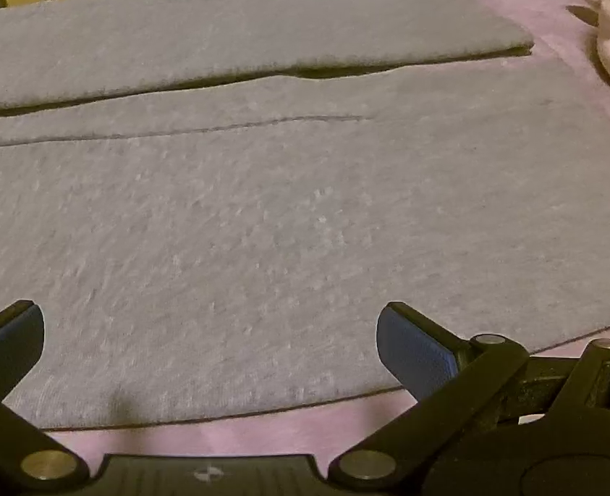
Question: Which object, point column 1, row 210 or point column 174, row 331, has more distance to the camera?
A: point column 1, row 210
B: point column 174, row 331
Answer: A: point column 1, row 210

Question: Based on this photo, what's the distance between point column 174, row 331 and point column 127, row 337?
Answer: 19 mm.

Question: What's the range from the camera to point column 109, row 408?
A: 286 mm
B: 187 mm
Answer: B: 187 mm

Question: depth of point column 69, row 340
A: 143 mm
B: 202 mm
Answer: B: 202 mm

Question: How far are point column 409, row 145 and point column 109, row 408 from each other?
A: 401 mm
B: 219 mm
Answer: B: 219 mm

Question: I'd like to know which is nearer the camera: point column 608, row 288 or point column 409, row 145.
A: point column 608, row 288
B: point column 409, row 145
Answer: A: point column 608, row 288

